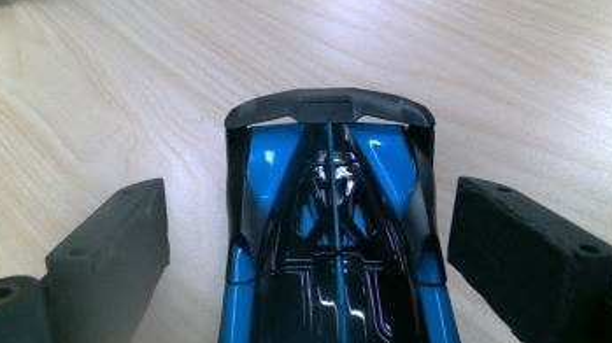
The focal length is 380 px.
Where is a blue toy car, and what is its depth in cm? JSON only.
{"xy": [339, 314], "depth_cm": 7.6}
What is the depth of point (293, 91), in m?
0.130
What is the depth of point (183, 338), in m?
0.122
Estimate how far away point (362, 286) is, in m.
0.079
